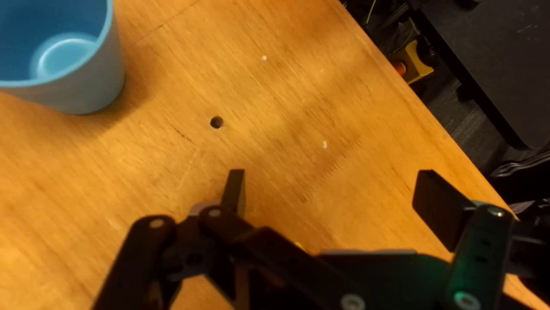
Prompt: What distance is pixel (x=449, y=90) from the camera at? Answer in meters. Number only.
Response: 1.238

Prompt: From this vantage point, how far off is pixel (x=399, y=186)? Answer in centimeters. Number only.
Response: 26.8

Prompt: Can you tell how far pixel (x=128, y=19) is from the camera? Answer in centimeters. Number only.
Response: 23.8

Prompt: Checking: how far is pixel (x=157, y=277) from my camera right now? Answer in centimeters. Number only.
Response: 8.4

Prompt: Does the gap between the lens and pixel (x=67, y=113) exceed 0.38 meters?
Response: no

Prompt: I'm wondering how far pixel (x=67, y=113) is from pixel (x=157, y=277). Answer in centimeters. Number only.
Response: 17.3

